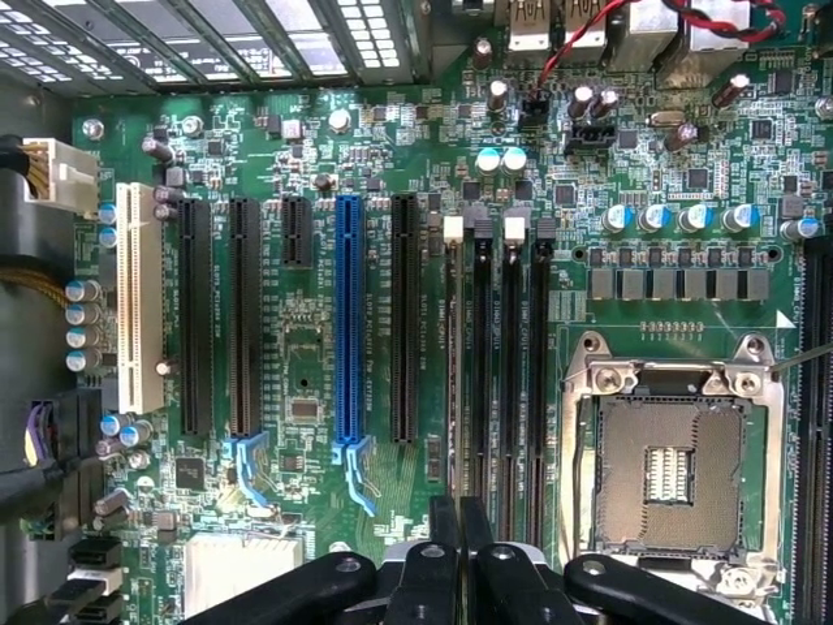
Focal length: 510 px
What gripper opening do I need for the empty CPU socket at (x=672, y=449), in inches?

I'd estimate 1.9 in.

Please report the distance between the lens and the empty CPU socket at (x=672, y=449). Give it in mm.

Roughly 183 mm from the viewpoint.

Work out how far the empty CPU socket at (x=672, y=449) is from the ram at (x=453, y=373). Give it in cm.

Just about 8.3 cm.

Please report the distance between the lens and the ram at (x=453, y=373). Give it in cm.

It's about 18.7 cm away.

